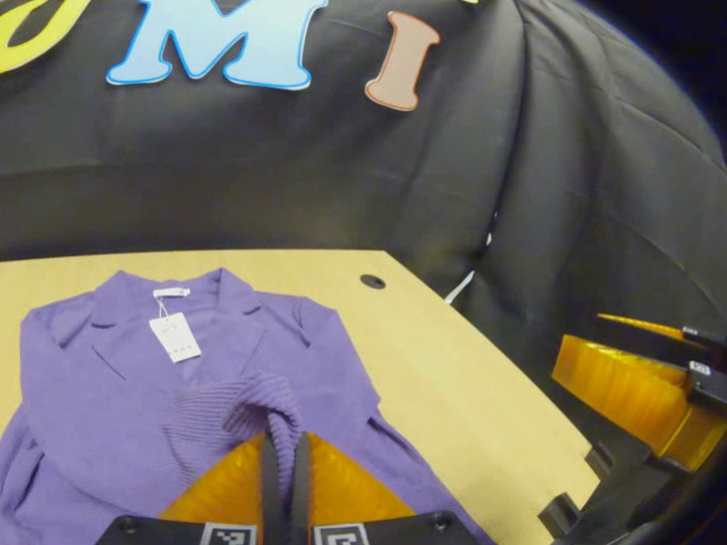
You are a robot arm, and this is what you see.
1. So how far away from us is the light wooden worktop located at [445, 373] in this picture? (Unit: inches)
Roughly 20.1 inches
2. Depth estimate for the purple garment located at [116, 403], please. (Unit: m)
Roughly 0.239 meters
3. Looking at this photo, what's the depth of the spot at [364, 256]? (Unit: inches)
Roughly 34.0 inches
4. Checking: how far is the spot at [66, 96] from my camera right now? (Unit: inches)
Roughly 12.5 inches
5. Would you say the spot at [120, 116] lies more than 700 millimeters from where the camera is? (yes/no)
No
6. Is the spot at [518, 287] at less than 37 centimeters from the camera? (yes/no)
No
